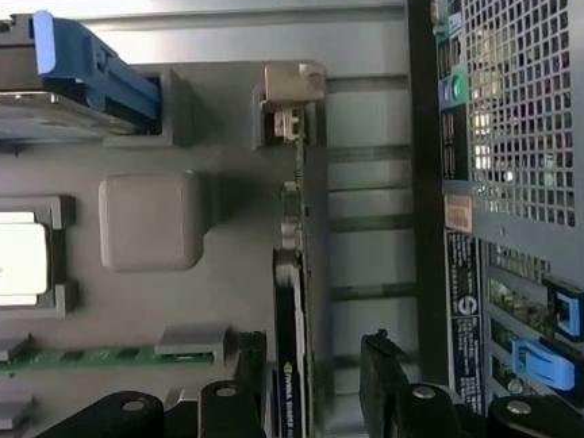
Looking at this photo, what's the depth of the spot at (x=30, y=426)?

The spot at (x=30, y=426) is at a depth of 30.3 cm.

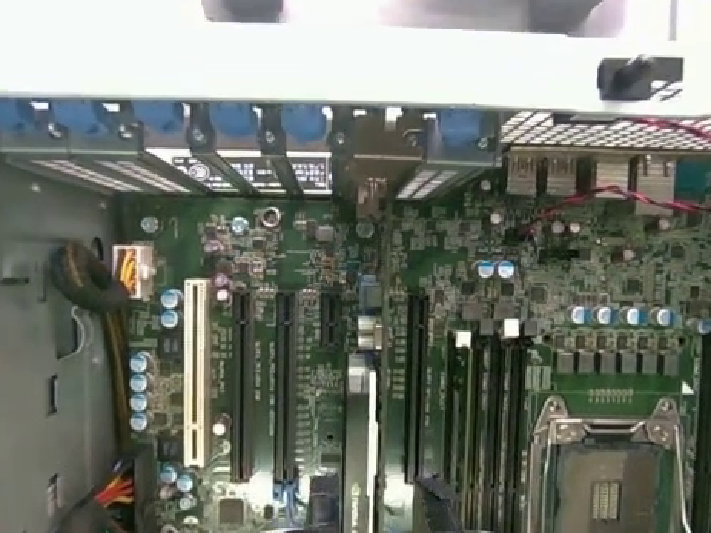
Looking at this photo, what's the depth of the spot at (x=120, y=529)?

The spot at (x=120, y=529) is at a depth of 24.9 cm.

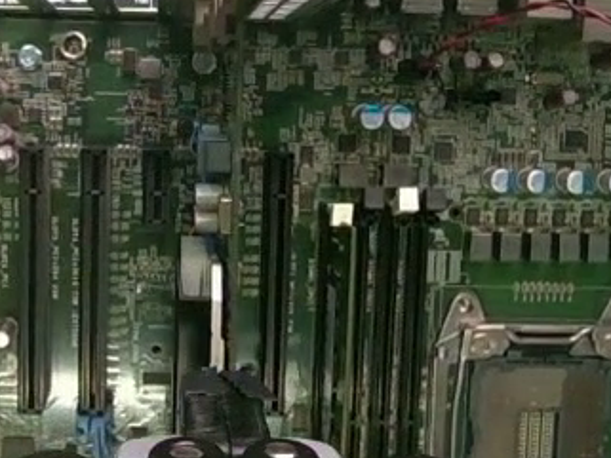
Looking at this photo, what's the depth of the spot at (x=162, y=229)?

The spot at (x=162, y=229) is at a depth of 25.2 cm.

